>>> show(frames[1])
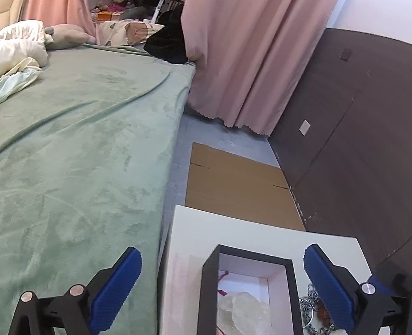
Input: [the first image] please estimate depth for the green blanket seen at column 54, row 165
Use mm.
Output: 296
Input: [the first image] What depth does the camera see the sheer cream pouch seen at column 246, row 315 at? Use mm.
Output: 187
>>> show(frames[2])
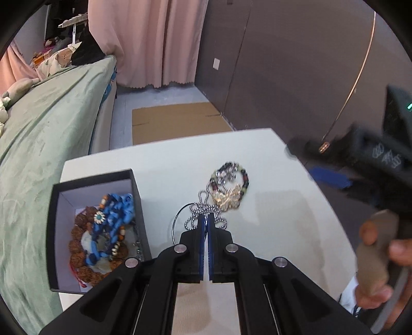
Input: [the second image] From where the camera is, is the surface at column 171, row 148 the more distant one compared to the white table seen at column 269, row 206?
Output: Yes.
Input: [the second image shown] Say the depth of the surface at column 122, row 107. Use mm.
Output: 1124
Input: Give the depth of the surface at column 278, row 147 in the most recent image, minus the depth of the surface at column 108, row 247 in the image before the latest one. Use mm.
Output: 74
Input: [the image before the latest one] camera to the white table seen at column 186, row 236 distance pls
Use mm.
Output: 284
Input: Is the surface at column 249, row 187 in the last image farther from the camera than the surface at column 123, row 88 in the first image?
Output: No.
